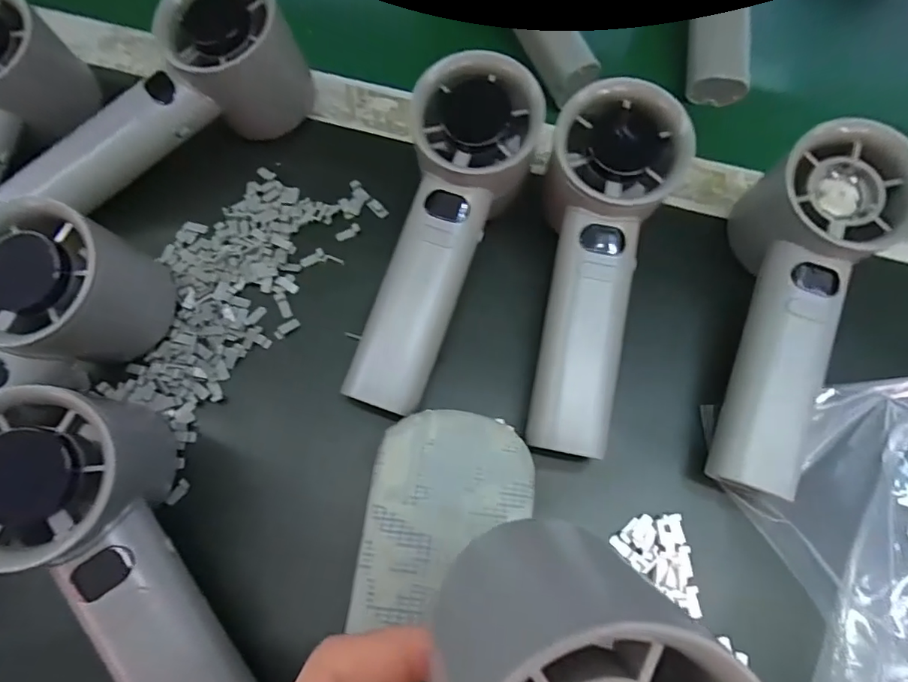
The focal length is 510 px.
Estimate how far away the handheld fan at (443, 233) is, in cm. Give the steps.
Endpoints: (490, 52), (402, 417)
True size ≈ 17.4 cm
Apparent size = sqrt((490 - 402)^2 + (417 - 52)^2) = 375 px
Depth = focal length * true size / apparent size = 510 * 17.4 / 375 = 23.7 cm
